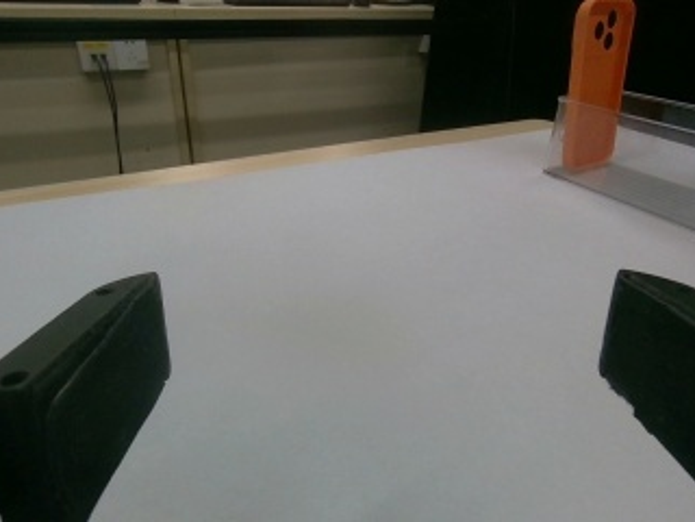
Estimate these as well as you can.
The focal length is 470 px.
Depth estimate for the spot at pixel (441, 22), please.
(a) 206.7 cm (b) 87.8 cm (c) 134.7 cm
c
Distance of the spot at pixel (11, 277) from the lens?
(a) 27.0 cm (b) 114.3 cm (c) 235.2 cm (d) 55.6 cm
a
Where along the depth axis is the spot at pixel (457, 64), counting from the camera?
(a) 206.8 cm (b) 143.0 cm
b
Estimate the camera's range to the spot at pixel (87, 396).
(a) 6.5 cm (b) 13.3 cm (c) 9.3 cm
a
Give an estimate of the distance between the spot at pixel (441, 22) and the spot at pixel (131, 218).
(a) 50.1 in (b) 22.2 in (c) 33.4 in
a
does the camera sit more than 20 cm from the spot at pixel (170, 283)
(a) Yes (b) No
a
